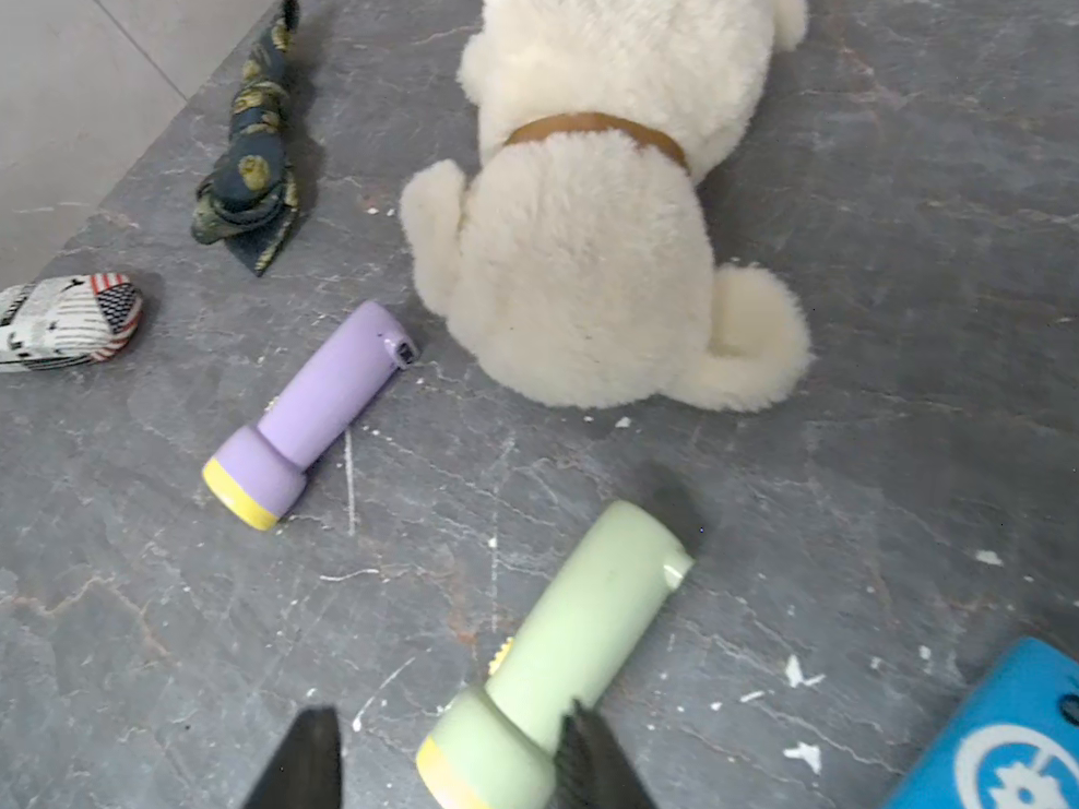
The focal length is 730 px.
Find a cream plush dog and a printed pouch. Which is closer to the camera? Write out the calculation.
Cream plush dog: at (603, 180), depth ~ 28.1 cm
Printed pouch: at (54, 319), depth ~ 49.8 cm
Depths: 28.1 < 49.8
Closer to the camera: cream plush dog
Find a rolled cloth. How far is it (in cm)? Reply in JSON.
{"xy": [259, 131], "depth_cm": 49.9}
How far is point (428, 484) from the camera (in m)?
0.359
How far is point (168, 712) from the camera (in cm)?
36.4
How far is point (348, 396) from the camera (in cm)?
37.7
